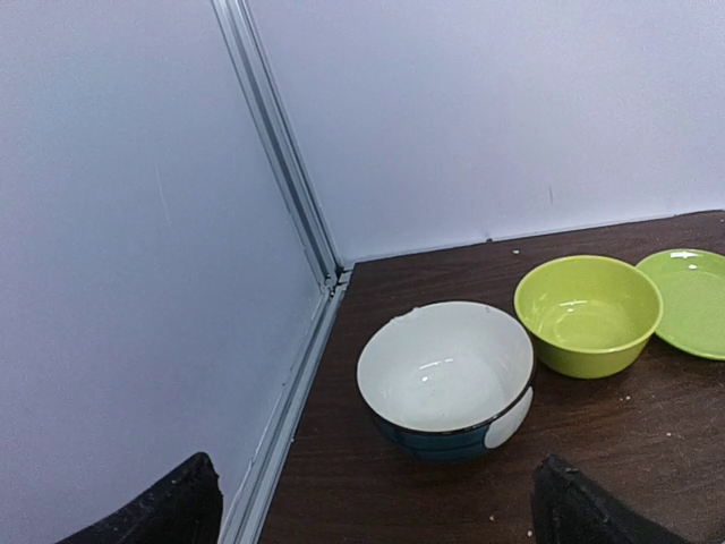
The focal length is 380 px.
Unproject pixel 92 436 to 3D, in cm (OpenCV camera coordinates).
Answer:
(-16.8, 9.2, 17.4)

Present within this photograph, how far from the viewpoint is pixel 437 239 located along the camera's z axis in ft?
1.641

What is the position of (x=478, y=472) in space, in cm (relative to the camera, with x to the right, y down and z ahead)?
(6.8, 12.1, 21.8)

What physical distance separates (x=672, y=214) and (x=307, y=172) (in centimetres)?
50.5

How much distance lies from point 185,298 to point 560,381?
29.7cm

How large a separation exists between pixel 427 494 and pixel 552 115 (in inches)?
16.21

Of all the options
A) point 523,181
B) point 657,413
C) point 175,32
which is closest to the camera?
point 657,413

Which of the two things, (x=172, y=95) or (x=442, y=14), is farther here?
(x=442, y=14)

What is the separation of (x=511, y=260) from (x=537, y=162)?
0.129m

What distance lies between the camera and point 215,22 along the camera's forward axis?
0.339m

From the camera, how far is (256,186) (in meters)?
0.403

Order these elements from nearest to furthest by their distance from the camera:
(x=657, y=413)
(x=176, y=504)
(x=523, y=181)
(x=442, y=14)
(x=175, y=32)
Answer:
(x=176, y=504), (x=657, y=413), (x=175, y=32), (x=442, y=14), (x=523, y=181)

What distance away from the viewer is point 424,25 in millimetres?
357

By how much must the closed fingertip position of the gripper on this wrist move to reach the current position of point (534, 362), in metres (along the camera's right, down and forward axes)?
(0.091, -0.008, 0.107)

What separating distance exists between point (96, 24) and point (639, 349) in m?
0.453

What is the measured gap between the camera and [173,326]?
0.263 meters

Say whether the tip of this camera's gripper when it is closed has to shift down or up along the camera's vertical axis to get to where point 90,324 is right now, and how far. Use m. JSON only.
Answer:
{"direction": "up", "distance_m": 0.028}

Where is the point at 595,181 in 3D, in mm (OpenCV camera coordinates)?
(282, -128, 414)

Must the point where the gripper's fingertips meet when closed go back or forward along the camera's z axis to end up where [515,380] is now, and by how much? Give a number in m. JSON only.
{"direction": "forward", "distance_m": 0.127}

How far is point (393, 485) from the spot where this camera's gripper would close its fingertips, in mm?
157

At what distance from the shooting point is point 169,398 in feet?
0.802

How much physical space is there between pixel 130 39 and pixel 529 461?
0.433 m

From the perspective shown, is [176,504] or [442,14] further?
[442,14]

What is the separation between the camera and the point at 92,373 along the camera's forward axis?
185 mm

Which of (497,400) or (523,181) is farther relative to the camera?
(523,181)

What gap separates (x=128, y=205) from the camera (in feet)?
0.759

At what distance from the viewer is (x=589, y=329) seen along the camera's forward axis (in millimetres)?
273
